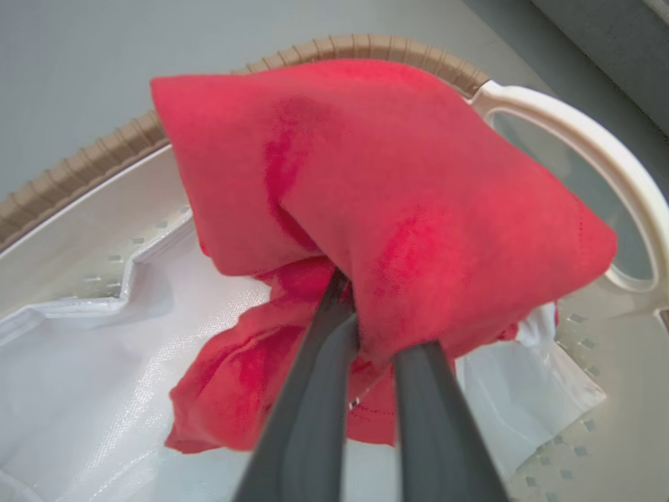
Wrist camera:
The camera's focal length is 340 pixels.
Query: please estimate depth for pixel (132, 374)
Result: 7.4 in, roughly.
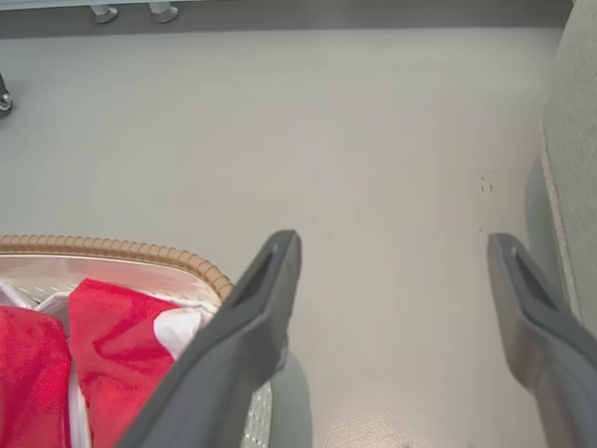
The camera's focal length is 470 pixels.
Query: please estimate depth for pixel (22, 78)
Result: 27.2 in, roughly.
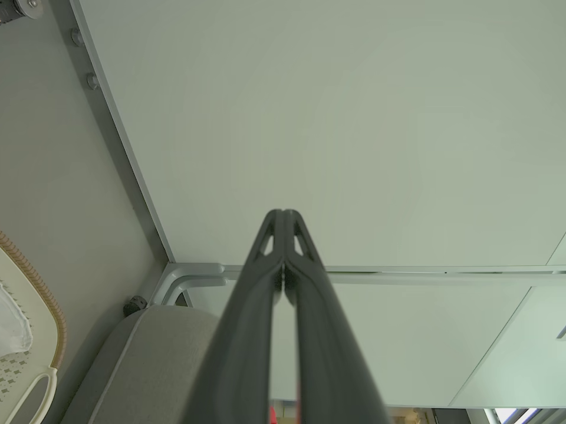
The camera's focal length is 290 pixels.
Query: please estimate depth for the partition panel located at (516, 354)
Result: 42.8 in, roughly.
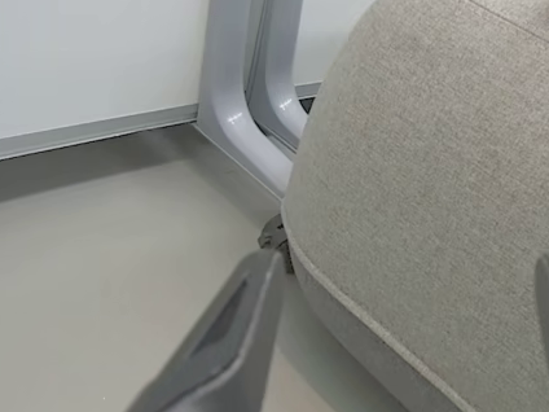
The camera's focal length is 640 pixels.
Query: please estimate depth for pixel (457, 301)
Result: 13.9 in, roughly.
